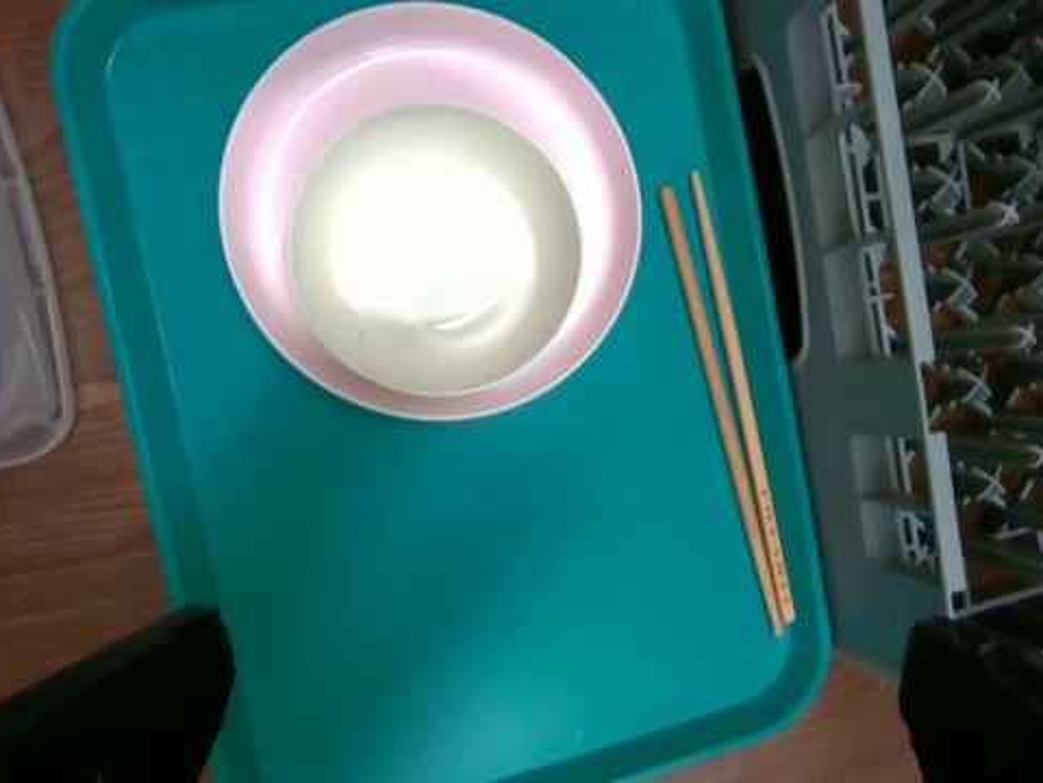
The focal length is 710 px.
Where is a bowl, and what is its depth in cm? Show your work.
Pixel: (424, 83)
Edges: (220, 210), (639, 210)
Size in pixels = 639 - 220 = 419 px
Real size ≈ 18.5 cm
Distance from the camera = focal length * real size / size in pixels = 710 * 18.5 / 419 = 31.3 cm
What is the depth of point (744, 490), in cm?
36.7
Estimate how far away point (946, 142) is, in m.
0.376
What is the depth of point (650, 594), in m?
0.362
